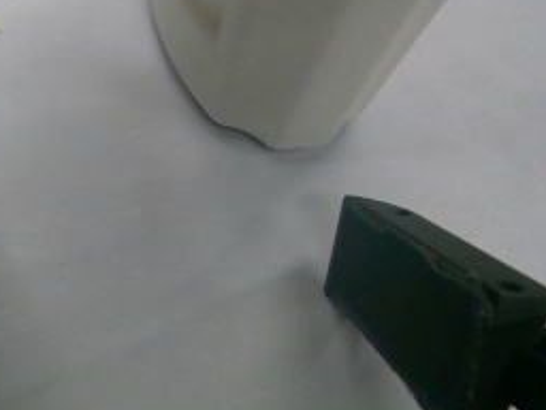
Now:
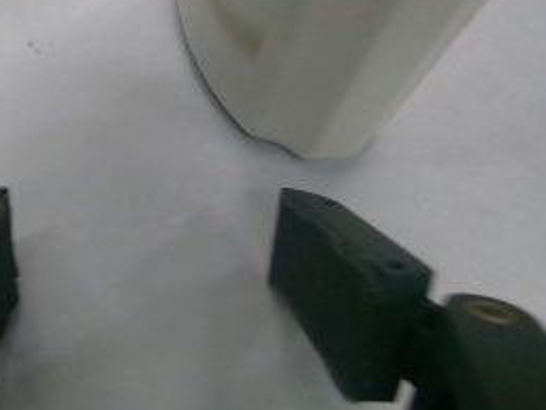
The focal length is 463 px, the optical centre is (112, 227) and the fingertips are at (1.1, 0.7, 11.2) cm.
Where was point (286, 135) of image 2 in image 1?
[253, 123]
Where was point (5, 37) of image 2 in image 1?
out of view
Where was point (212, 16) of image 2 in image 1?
out of view
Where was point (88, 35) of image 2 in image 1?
[53, 15]
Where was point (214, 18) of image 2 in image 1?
out of view
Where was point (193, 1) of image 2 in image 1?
out of view
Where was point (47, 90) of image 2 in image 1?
[8, 73]
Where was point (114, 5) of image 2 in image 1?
out of view
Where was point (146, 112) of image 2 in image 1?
[109, 98]
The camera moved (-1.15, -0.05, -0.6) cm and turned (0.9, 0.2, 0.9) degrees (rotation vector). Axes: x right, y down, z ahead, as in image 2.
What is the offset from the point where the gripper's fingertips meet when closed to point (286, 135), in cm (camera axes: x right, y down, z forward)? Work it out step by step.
In image 1: (253, 123)
Lens distortion: small
Without the rotation = (253, 123) rotated by (-0.9, -0.2, -0.9) degrees = (249, 129)
Parallax in x = 249 - 286 = -37 px
Pixels from centre = 249 - 112 = 137 px
Depth = (focal length × move right - pixels from centre × move ahead) / parallax = (463 × (-1.15) - 137 × (-0.6)) / (-37) = (-532.45 - (-82.2)) / (-37) = -450.25 / (-37) = 12.2 cm
Right of the camera = (x - centre x) × depth / focal length = (286 - 112) × 12.2 / 463 = 4.6 cm
Down from the camera = (y - centre y) × depth / focal length = (135 - 227) × 12.2 / 463 = -2.4 cm
From the fingertips = (right, down, depth) - fingertips = (4.6, -2.4, 12.2) - (1.1, 0.7, 11.2) = (3.5, -3.1, 1.0) cm
Is that point where the fingertips would close? no
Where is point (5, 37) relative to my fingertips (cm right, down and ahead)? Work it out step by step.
In image 1: out of view, so can't triangulate
Estimated depth ≈ 14.2 cm
Right of the camera = (x - centre x) × depth / focal length = (5 - 112) × 14.2 / 463 = -3.3 cm
Down from the camera = (y - centre y) × depth / focal length = (37 - 227) × 14.2 / 463 = -5.8 cm
From the fingertips = (right, down, depth) - fingertips = (-3.3, -5.8, 14.2) - (1.1, 0.7, 11.2) = (-4.4, -6.5, 3.0) cm
Is that point where the fingertips would close? no
